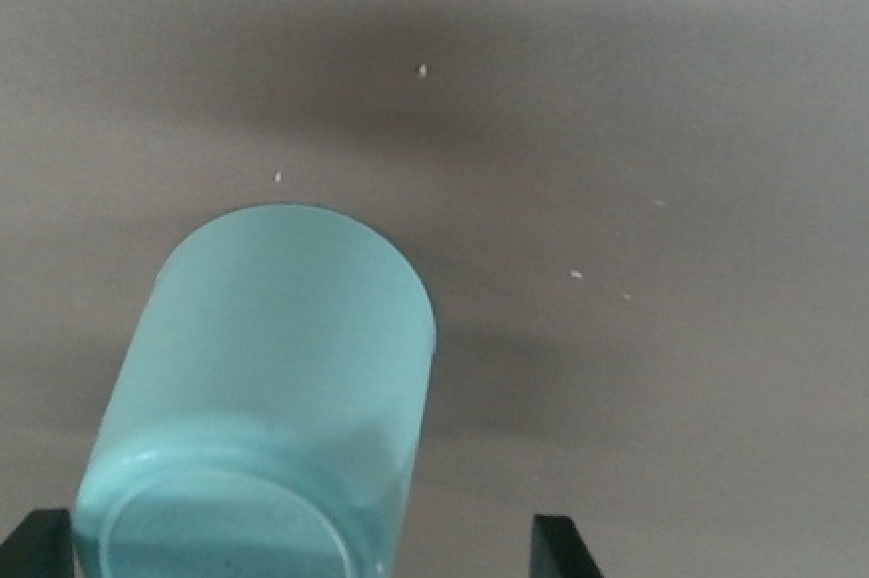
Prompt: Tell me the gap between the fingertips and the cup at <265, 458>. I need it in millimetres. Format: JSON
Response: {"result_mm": 54}

